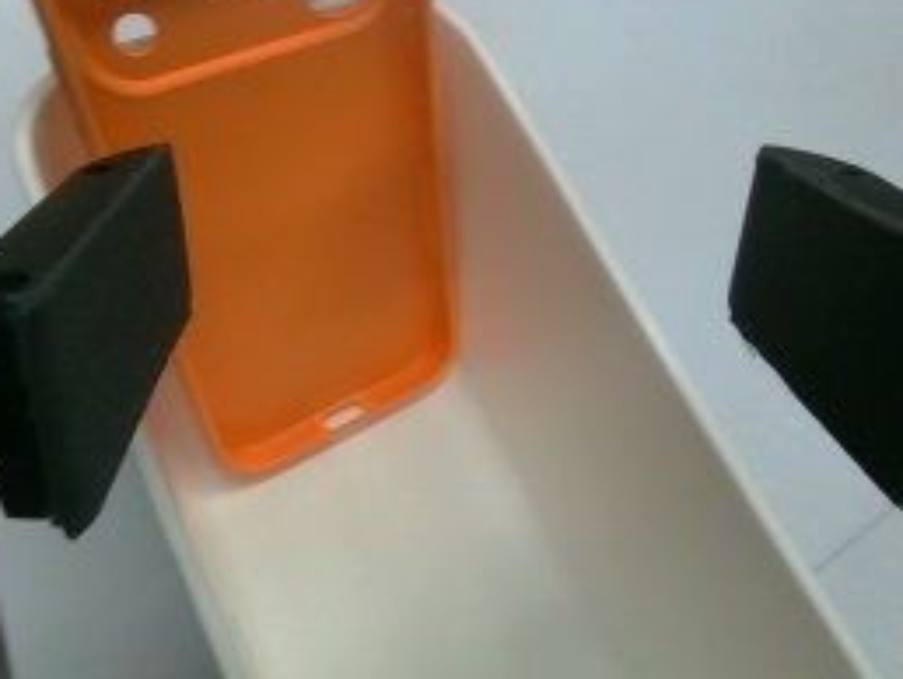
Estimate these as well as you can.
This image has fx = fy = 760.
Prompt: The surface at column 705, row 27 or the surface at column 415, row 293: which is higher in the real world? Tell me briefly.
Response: It's the surface at column 415, row 293.

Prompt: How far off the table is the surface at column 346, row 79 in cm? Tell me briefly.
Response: Its height is 8.5 cm.

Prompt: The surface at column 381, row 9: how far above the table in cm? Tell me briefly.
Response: Its height is 9.5 cm.

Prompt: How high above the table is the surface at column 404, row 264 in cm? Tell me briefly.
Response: Its height is 4.0 cm.

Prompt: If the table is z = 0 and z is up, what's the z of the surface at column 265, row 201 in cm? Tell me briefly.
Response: Its height is 6.5 cm.

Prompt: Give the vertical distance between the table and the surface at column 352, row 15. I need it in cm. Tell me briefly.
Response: It's 9.4 cm up.

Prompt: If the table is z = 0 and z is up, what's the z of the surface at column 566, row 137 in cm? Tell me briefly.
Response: Its height is 0.0 cm.

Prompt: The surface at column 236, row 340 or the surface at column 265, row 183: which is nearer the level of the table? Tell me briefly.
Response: The surface at column 236, row 340 is lower.

